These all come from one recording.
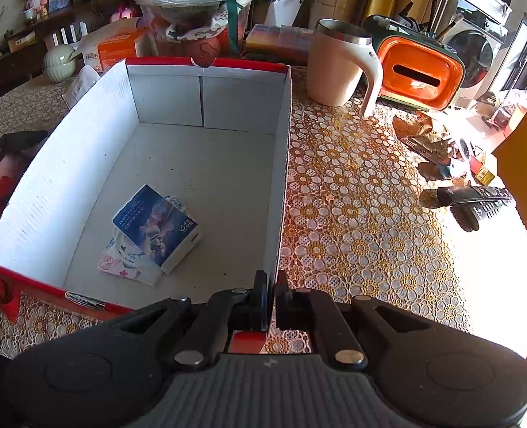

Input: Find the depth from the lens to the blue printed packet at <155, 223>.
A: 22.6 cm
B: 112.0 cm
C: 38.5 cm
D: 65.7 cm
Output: A
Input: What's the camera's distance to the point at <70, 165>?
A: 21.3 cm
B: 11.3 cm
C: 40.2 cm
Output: A
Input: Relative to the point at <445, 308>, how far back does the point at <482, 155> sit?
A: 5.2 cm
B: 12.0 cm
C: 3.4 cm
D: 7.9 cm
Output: B
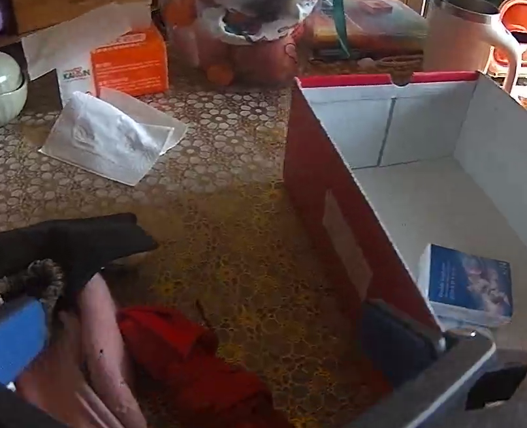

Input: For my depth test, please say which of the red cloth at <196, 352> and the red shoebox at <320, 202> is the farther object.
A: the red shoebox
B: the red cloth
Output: A
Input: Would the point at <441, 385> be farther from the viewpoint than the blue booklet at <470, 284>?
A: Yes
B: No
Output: B
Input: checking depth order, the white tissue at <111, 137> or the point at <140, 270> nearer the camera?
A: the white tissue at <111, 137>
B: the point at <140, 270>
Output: B
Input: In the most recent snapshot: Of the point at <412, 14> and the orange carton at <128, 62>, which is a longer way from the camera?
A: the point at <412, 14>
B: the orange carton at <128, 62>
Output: A
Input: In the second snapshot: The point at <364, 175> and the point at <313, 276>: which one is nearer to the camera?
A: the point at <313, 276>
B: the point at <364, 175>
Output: A
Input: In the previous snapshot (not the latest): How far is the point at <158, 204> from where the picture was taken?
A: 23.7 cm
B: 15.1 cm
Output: A
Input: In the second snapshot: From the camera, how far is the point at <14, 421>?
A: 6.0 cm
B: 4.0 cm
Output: A
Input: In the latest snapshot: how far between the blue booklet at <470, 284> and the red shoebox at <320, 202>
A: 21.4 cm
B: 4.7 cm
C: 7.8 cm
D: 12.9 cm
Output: D
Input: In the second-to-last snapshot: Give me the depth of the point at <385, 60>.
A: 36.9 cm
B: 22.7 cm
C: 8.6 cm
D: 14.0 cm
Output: A
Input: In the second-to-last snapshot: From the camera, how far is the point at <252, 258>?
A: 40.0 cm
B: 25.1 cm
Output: B
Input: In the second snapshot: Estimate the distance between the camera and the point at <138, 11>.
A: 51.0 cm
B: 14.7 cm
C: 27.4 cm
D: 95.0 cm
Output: A
